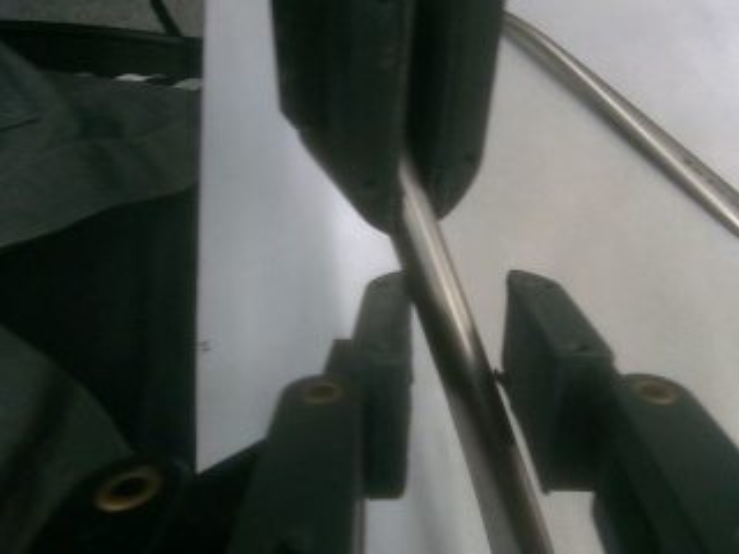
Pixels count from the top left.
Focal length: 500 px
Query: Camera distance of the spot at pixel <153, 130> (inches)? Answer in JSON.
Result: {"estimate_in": 9.5}
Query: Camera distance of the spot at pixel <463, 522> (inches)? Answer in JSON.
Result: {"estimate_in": 5.1}
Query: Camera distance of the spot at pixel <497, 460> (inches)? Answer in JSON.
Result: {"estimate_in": 3.0}
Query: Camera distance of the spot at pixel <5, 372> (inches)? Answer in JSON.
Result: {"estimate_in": 6.9}
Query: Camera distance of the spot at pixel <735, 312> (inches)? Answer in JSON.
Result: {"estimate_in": 6.0}
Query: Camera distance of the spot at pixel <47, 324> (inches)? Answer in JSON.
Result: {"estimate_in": 7.2}
